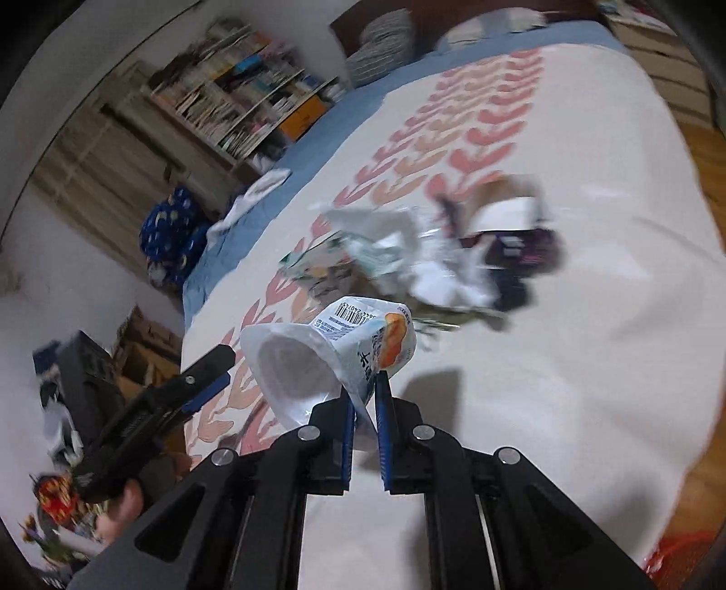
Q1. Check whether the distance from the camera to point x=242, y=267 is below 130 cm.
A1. Yes.

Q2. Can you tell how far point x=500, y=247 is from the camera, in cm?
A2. 19.1

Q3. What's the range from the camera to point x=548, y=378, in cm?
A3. 15.1

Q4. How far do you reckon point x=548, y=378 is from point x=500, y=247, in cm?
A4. 10.2

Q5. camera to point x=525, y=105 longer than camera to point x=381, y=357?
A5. Yes.

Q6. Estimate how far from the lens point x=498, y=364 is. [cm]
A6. 17.9

